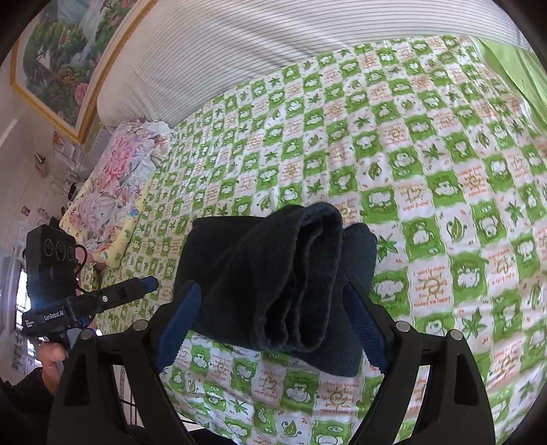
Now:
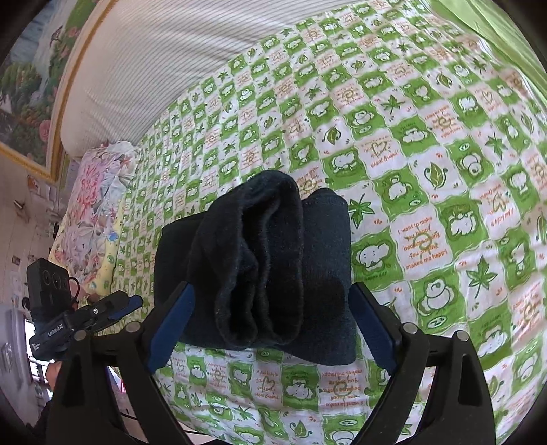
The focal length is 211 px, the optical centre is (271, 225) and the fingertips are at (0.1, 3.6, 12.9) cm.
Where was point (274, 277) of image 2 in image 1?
[308, 295]
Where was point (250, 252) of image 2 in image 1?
[293, 271]
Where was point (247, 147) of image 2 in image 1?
[289, 159]
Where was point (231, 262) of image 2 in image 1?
[279, 279]
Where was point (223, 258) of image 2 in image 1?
[269, 272]
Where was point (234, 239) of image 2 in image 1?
[285, 260]
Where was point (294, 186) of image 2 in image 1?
[339, 219]
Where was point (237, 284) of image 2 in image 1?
[279, 297]
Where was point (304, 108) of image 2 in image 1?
[351, 136]
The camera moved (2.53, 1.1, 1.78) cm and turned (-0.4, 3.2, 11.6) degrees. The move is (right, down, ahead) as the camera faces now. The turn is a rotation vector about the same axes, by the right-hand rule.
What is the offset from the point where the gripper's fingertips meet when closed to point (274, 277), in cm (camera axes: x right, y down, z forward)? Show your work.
Same point in image 1: (308, 295)
Lens distortion: small
With the camera's turn undone = (308, 295) rotated by (0.4, -3.2, -11.6) degrees = (309, 285)
Parallax in x = 309 − 274 = 35 px
Pixels from centre = 309 − 271 = 38 px
Depth = (focal length × move right − pixels from centre × move ahead) / parallax = (211 × 2.53 − 38 × 1.78) / 35 = (533.83 − 67.64) / 35 = 466.19 / 35 = 13.3 cm
Right of the camera = (x − centre x) × depth / focal length = (274 − 271) × 13.3 / 211 = 0.2 cm
Down from the camera = (y − centre y) × depth / focal length = (277 − 225) × 13.3 / 211 = 3.3 cm
Offset = (right, down, depth) − fingertips = (0.2, 3.3, 13.3) − (0.1, 3.6, 12.9) = (0.1, -0.3, 0.4) cm
Is that point where the fingertips would close? yes
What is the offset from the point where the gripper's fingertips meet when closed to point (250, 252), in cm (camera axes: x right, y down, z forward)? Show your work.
Same point in image 1: (293, 271)
Lens distortion: small
With the camera's turn undone = (293, 271) rotated by (0.4, -3.2, -11.6) degrees = (290, 265)
Parallax in x = 290 − 250 = 40 px
Pixels from centre = 290 − 271 = 19 px
Depth = (focal length × move right − pixels from centre × move ahead) / parallax = (211 × 2.53 − 19 × 1.78) / 40 = (533.83 − 33.82) / 40 = 500.01 / 40 = 12.5 cm
Right of the camera = (x − centre x) × depth / focal length = (250 − 271) × 12.5 / 211 = -1.2 cm
Down from the camera = (y − centre y) × depth / focal length = (252 − 225) × 12.5 / 211 = 1.6 cm
Offset = (right, down, depth) − fingertips = (-1.2, 1.6, 12.5) − (0.1, 3.6, 12.9) = (-1.3, -2.0, -0.4) cm
Is that point where the fingertips would close? no
